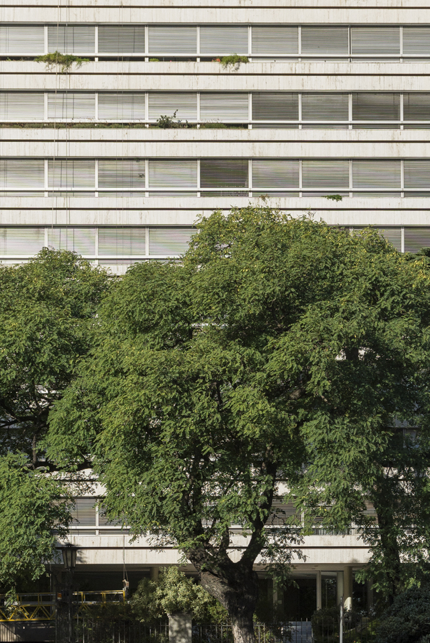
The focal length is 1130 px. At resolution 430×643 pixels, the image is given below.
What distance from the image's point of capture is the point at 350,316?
22.8 meters

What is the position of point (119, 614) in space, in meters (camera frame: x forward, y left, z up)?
(29.18, 2.50, -7.63)

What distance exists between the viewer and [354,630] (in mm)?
26770

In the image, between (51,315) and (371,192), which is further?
(371,192)

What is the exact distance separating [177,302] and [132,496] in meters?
3.99

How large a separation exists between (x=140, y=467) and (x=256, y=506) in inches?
94.7

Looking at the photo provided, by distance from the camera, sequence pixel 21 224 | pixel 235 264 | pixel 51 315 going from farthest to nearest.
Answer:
pixel 21 224
pixel 51 315
pixel 235 264

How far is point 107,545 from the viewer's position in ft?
133

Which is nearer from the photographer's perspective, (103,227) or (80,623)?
(80,623)

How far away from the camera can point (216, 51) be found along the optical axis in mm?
48182

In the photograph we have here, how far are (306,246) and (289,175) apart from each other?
81.3 ft

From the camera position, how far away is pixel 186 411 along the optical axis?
2155 cm

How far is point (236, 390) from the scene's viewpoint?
21.4 metres

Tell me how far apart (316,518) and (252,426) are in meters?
3.02

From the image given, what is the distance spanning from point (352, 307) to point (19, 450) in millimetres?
9629

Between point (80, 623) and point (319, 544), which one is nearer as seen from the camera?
point (80, 623)

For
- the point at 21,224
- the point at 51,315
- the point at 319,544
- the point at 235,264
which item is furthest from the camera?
the point at 21,224

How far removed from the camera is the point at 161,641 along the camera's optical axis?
28418 millimetres

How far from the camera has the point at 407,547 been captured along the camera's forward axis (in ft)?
81.8

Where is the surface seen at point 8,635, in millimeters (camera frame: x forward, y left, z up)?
(34377, 6339, -9616)

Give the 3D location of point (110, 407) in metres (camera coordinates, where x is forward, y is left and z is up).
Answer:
(22.48, 2.08, -1.72)

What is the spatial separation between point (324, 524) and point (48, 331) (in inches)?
320

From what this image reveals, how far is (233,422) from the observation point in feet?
70.9
